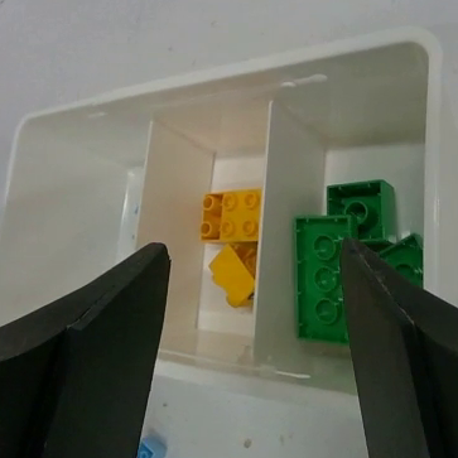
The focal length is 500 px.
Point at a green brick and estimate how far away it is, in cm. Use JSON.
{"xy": [317, 234], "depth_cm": 25.2}
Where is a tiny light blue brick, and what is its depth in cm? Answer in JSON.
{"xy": [152, 449], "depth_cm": 31.5}
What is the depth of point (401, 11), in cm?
29.7
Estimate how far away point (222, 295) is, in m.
0.316
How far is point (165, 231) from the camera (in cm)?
29.9
